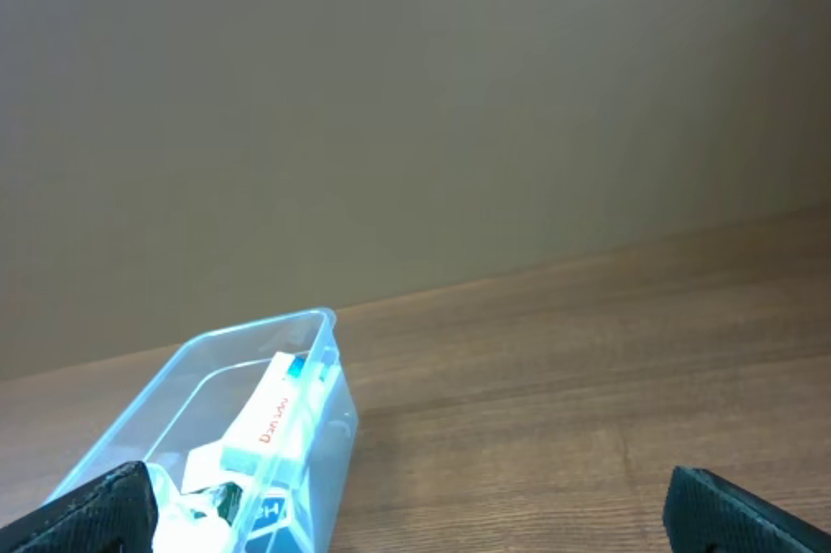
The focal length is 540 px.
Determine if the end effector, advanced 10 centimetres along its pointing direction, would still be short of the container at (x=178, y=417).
yes

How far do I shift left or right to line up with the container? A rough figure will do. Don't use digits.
nineteen centimetres left

